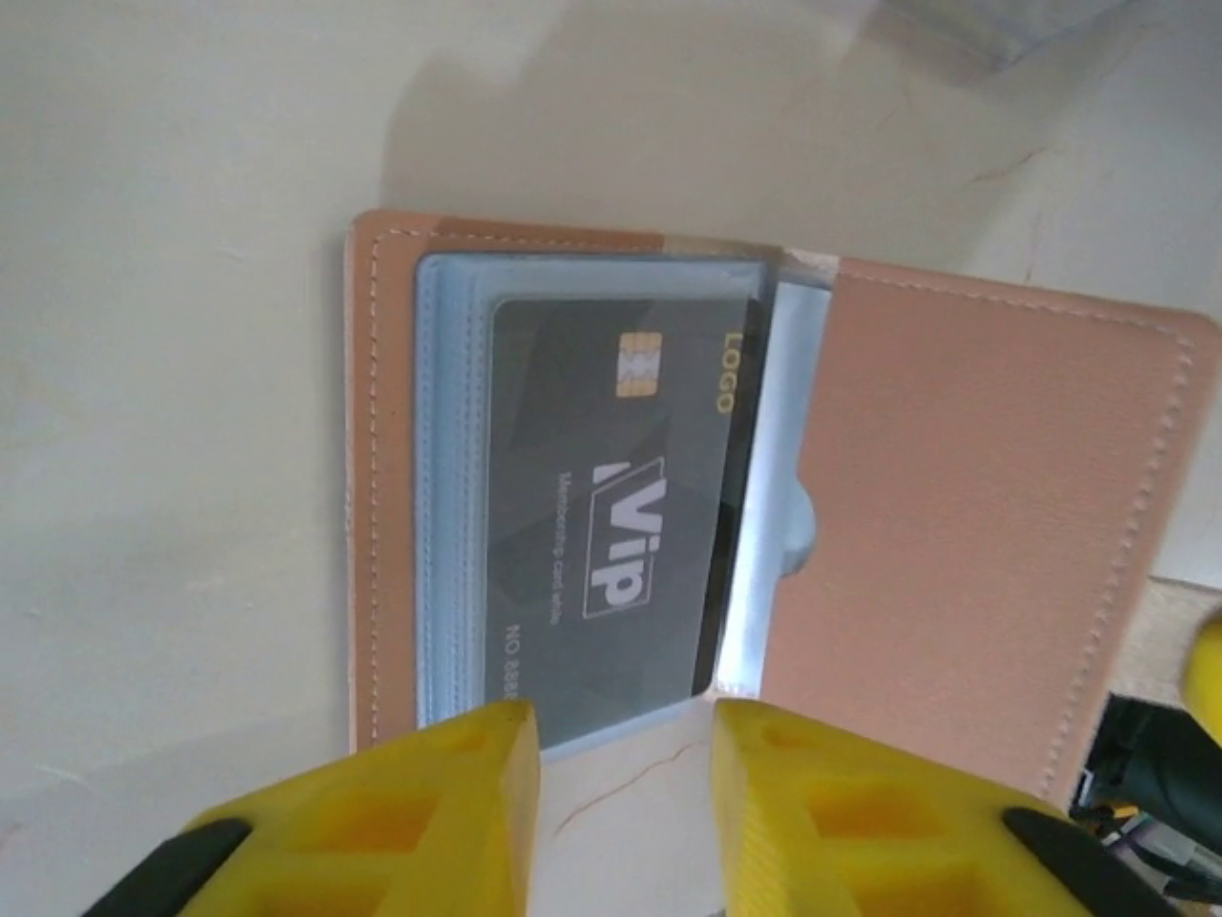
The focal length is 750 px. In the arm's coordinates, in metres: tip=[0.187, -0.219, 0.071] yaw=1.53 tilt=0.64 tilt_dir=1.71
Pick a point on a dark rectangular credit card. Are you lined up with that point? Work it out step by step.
Dark rectangular credit card: at (611, 516)
Spot straight below the gripper: (477, 603)
Error right in the picture ≈ 0.027 m
Error up in the picture ≈ 0.009 m
Picture right, in the arm's axes = (cos(yaw), sin(yaw)) = (cos(1.53), sin(1.53)) = (0.041, 0.999)
Picture up, in the arm's axes = (-sin(yaw), cos(yaw)) = (-0.999, 0.041)
Move = error right × picture right + error up × picture up = 0.027 × (0.041, 0.999) + 0.009 × (-0.999, 0.041) = (-0.008, 0.027) m
Goal = tip + move = (0.187, -0.219) + (-0.008, 0.027) = (0.179, -0.192) m
Length of the move = √((-0.008)² + 0.027²) = 0.028 m
Lined up (within 0.02 m)? 0.028 ≥ 0.02, so no
